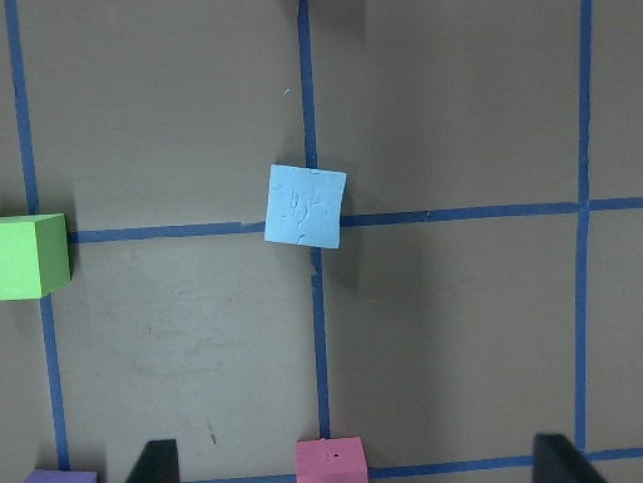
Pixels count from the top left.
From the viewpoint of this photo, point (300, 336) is 52.6 centimetres away.
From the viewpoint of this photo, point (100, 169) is 49.7 centimetres away.
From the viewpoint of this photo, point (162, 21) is 48.4 centimetres away.
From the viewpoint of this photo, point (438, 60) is 50.2 centimetres away.
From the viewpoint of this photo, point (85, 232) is 50.3 centimetres away.
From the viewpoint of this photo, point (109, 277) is 50.9 centimetres away.
